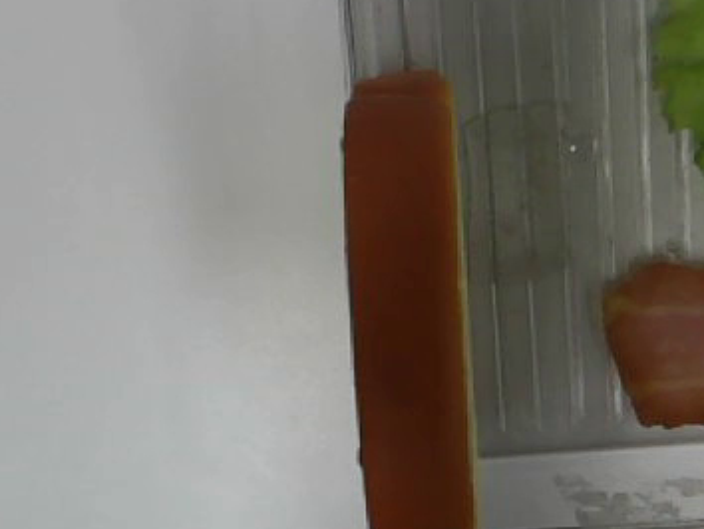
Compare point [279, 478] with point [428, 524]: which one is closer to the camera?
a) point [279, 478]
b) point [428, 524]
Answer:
b
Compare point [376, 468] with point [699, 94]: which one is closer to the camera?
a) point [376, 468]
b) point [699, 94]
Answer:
a
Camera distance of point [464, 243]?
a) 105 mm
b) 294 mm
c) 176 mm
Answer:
b
